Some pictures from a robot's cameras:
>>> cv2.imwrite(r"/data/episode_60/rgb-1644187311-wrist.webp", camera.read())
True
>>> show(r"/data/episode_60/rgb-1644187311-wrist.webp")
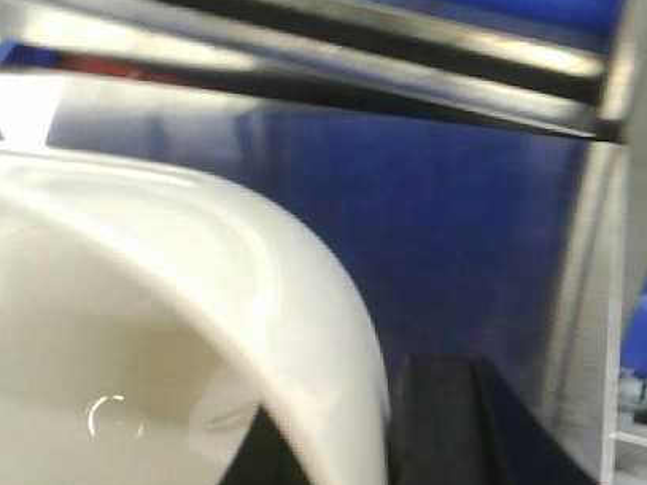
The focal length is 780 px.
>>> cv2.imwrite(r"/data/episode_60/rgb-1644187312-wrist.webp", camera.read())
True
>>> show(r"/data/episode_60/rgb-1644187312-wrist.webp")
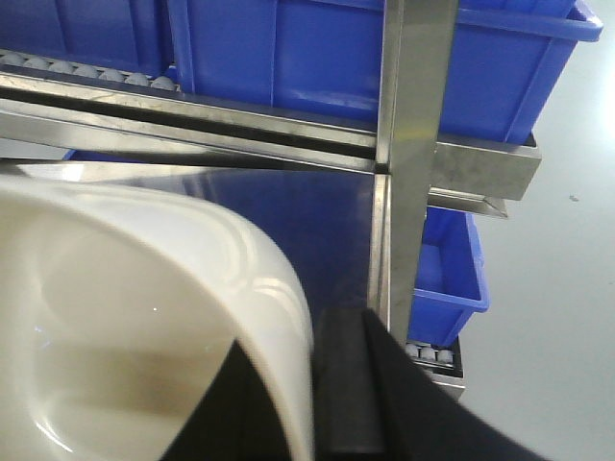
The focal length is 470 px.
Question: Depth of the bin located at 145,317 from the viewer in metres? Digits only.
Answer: 0.166

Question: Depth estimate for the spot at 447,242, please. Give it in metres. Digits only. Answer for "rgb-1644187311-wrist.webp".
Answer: 0.426

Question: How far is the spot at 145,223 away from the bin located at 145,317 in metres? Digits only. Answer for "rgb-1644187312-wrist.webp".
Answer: 0.075

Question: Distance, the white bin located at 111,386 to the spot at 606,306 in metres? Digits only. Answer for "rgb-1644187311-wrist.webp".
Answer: 0.280

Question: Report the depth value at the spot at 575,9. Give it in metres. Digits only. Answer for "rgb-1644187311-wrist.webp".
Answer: 0.485

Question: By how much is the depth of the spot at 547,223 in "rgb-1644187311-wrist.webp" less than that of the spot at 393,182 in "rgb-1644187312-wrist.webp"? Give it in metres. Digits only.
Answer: 0.106

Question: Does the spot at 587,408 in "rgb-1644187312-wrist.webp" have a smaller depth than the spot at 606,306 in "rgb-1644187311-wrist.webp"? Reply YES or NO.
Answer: NO

